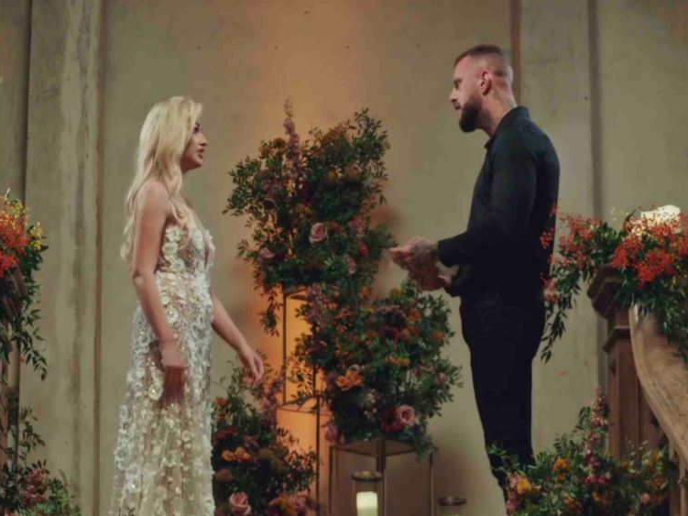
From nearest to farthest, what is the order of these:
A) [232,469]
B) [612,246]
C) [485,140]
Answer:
1. [612,246]
2. [232,469]
3. [485,140]

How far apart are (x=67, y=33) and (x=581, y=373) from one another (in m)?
3.24

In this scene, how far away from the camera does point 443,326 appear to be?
259 inches

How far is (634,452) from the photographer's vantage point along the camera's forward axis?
167 inches

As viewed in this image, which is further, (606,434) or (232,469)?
(232,469)

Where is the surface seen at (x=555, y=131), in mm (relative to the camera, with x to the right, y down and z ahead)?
(1079, -644, 6935)

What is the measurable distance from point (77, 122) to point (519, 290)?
3381 millimetres

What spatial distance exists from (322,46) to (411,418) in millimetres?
2251

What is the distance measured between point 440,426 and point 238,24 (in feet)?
8.05

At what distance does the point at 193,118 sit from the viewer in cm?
488

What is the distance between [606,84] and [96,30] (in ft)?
8.97

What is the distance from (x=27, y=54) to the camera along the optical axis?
731cm

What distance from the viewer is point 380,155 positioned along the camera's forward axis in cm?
694

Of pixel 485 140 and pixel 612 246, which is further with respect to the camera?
pixel 485 140

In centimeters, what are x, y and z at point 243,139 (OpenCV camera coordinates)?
(-54, -64, 733)

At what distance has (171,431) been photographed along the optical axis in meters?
4.67

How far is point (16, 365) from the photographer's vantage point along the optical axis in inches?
280

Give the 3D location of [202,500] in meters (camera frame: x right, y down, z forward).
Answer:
(-0.49, 0.84, 4.70)

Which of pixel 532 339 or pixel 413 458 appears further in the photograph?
pixel 413 458

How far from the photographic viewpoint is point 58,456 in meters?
6.95

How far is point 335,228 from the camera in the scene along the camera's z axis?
6684 millimetres

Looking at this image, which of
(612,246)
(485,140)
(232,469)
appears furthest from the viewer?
(485,140)

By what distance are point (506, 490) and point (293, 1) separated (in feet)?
12.5
